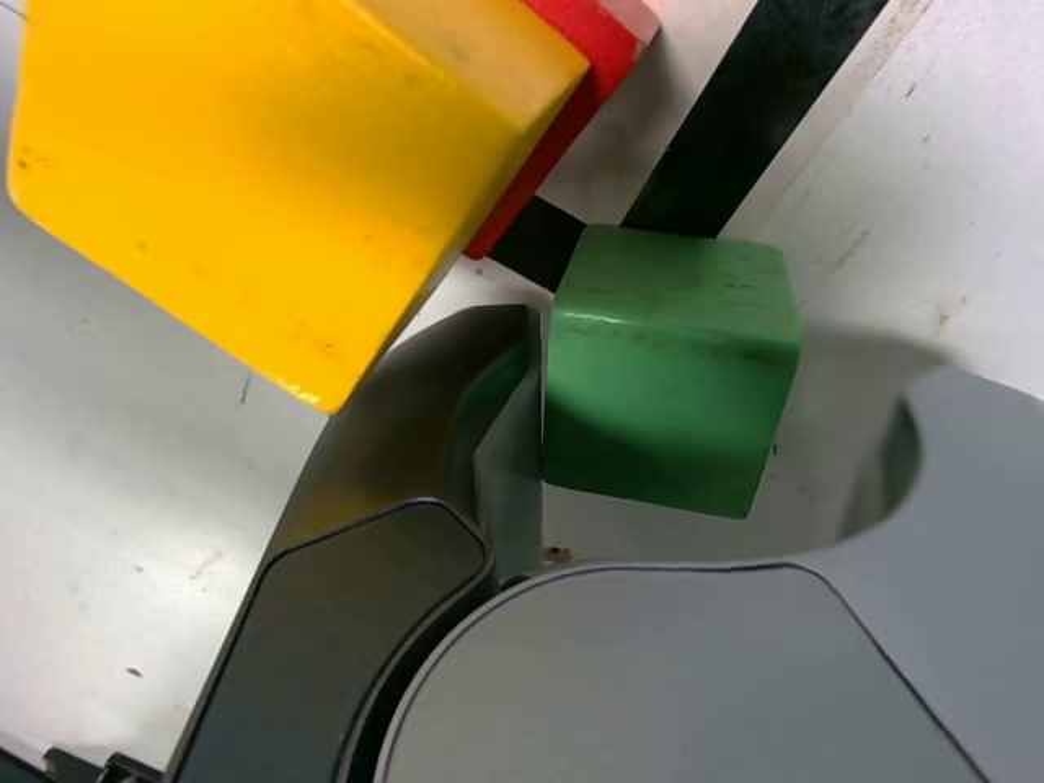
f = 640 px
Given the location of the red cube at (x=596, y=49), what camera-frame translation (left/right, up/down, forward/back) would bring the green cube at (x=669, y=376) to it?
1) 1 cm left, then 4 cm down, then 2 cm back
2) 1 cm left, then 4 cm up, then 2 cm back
2)
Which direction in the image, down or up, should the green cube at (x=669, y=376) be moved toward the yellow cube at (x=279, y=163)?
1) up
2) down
1)
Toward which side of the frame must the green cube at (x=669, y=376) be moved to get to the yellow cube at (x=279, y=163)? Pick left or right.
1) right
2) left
2)
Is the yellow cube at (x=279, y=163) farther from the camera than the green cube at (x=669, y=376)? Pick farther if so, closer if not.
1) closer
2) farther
1)
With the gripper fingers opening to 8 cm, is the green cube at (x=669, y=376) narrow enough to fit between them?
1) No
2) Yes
2)
